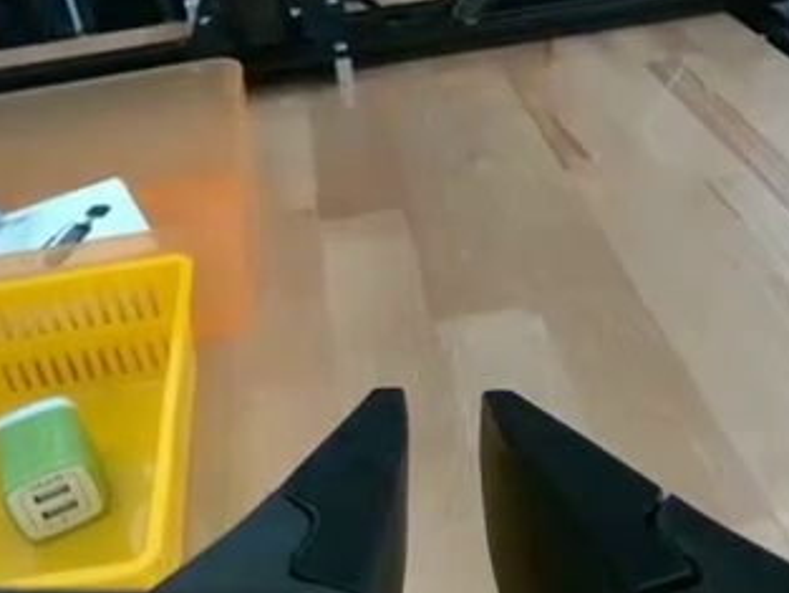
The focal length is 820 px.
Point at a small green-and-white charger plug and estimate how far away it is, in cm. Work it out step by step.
Location: (49, 468)
Edge pixels: (23, 407), (68, 527)
Apparent span = √((68 − 23)² + (527 − 407)²) = 128 px
Real span ≈ 4.6 cm
Depth = focal length × real span / apparent span = 820 × 4.6 / 128 = 29.5 cm
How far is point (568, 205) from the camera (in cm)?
42.5
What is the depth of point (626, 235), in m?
0.40
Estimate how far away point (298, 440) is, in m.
0.32
